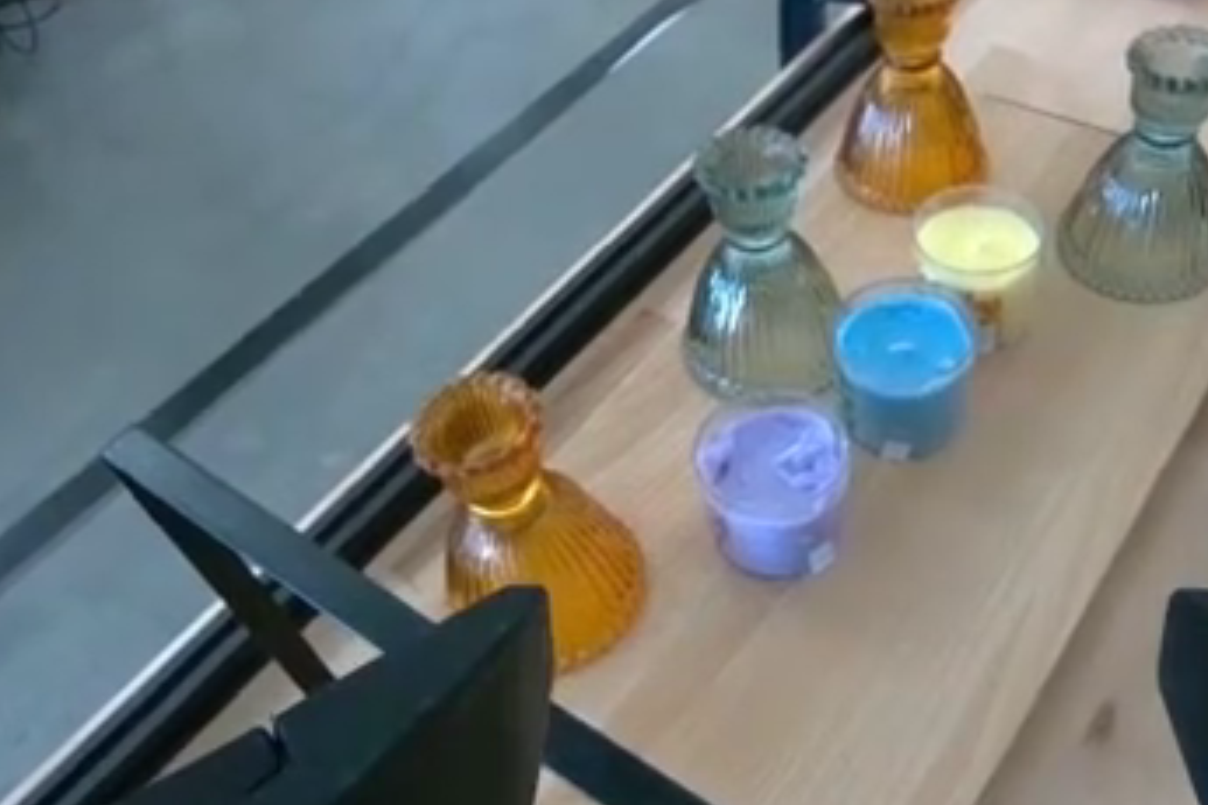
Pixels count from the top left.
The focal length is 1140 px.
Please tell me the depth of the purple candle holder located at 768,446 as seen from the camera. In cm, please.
38.0 centimeters
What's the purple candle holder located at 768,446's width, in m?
0.047 meters
